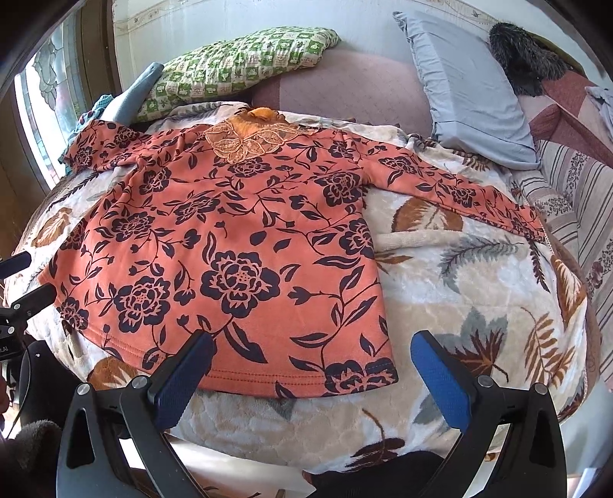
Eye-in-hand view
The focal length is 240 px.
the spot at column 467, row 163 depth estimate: 45.0 centimeters
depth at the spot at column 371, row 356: 18.9 centimeters
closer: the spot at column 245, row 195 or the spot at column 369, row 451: the spot at column 369, row 451
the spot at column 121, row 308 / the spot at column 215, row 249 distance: 13.5 centimeters
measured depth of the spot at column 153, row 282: 22.0 centimeters
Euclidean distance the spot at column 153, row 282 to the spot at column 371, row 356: 23.8 centimeters
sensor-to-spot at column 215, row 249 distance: 24.6 centimeters
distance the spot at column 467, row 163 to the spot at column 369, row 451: 60.7 centimeters
